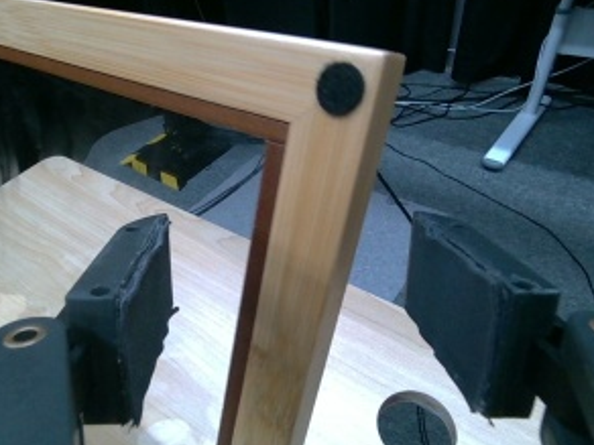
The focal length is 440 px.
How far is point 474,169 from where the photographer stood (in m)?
1.538

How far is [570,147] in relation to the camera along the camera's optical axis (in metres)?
1.589

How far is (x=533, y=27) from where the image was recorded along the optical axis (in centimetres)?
178.2

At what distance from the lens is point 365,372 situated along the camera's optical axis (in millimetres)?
334

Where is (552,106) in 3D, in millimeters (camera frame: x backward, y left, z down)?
(-1784, -973, -446)

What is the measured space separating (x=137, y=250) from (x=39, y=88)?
0.373 feet

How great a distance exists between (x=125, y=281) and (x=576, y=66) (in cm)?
209.3

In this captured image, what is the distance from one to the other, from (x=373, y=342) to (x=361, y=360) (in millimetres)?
19

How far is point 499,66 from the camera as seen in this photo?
192.8cm

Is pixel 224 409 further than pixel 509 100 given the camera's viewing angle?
No

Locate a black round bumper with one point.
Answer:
[342,90]

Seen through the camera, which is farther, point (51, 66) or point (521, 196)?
point (521, 196)

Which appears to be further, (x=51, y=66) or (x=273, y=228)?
(x=51, y=66)

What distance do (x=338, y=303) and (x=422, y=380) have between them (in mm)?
247

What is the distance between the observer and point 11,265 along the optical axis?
21.4cm

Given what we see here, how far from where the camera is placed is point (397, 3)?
184.4cm

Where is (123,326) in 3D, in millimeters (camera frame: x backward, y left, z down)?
(-68, 28, 17)

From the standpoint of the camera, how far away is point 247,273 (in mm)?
118
